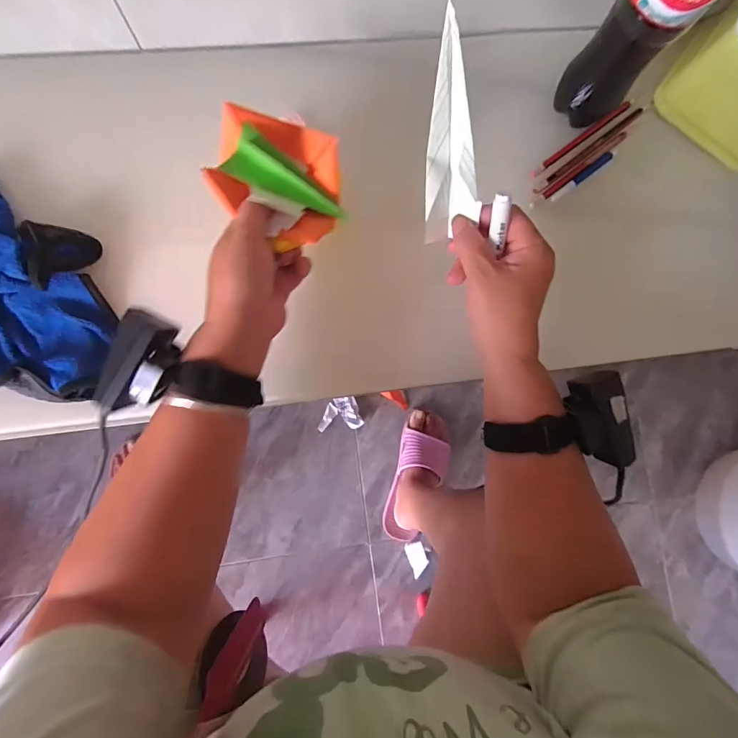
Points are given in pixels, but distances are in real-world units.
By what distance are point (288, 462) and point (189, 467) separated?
559mm

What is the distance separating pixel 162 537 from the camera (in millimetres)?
261

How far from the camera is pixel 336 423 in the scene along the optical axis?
31.91 inches

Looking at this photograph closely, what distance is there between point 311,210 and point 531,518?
11.71 inches

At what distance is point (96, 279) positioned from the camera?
1.180ft

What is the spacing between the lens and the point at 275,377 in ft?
1.328

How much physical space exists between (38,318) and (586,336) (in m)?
0.615

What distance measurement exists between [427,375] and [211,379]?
9.32 inches

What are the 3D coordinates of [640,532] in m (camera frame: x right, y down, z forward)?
(0.565, 0.341, 0.840)

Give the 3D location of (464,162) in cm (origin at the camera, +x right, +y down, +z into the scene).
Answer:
(6.8, -14.9, 29.2)

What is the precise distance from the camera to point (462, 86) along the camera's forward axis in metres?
0.275

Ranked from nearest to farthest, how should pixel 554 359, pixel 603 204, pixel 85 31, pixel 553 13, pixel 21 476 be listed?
pixel 85 31 < pixel 553 13 < pixel 603 204 < pixel 554 359 < pixel 21 476

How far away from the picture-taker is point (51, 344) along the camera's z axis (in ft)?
1.140

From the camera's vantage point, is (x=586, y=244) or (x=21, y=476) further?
(x=21, y=476)

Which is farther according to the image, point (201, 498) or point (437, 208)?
point (437, 208)

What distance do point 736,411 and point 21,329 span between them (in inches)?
47.07

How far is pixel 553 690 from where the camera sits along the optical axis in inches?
10.28

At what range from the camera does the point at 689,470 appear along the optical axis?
2.838 ft

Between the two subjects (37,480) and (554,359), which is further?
(37,480)

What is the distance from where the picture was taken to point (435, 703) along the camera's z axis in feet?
0.776

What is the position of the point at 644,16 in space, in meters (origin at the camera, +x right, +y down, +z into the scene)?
(0.198, -0.255, 0.298)

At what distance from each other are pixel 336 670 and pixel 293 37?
54.1 cm

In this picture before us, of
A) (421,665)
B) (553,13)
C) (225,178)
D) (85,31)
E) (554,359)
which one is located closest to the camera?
(421,665)
